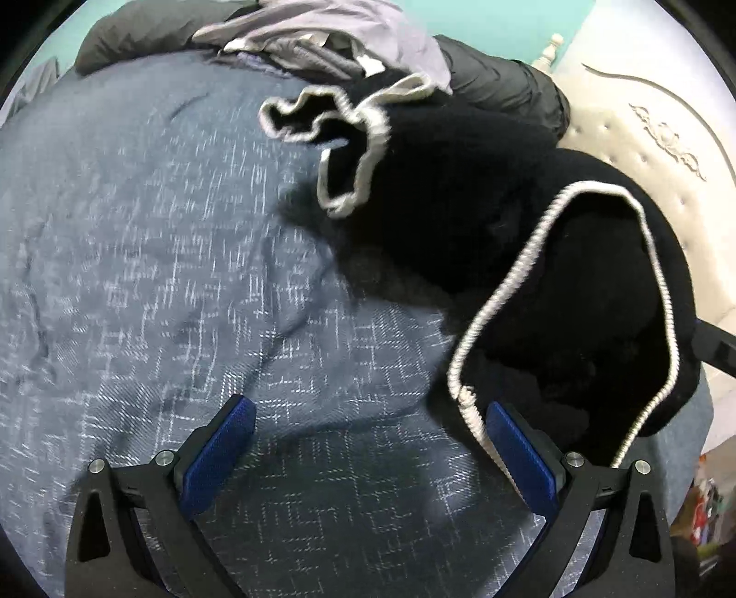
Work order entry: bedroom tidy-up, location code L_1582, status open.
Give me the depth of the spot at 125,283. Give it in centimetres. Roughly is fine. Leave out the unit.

11

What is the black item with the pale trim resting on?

It is resting on the bed.

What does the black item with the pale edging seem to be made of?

Soft, fuzzy fabric

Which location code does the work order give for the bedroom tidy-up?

The work order gives the location code L_1582.

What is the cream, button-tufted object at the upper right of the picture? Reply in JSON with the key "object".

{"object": "headboard"}

